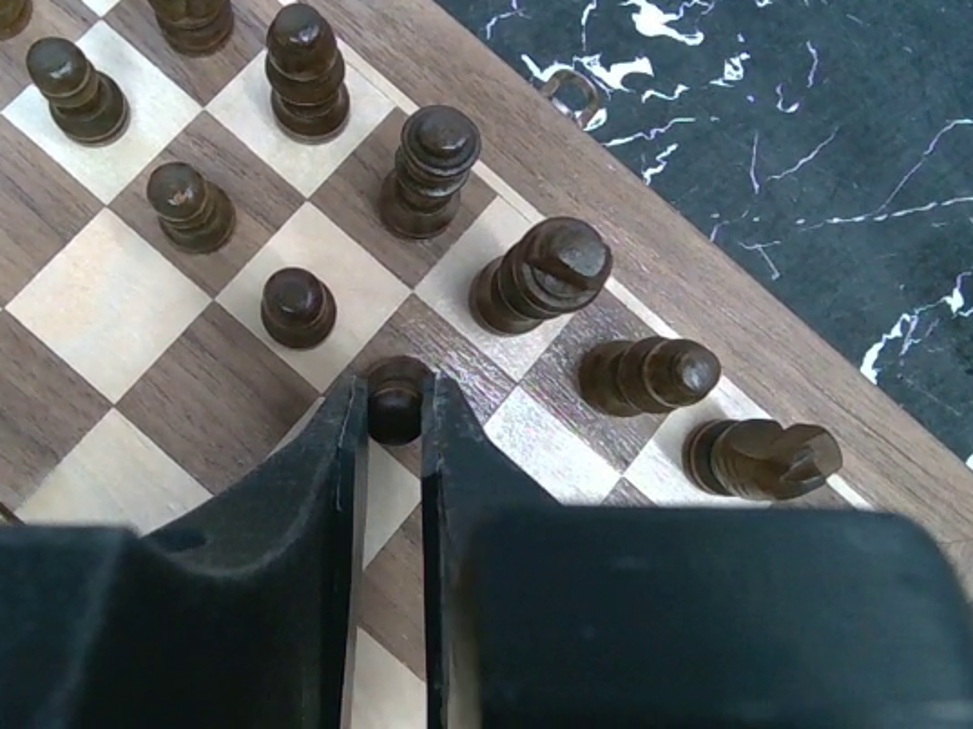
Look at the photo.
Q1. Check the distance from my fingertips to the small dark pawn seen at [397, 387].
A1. 4 millimetres

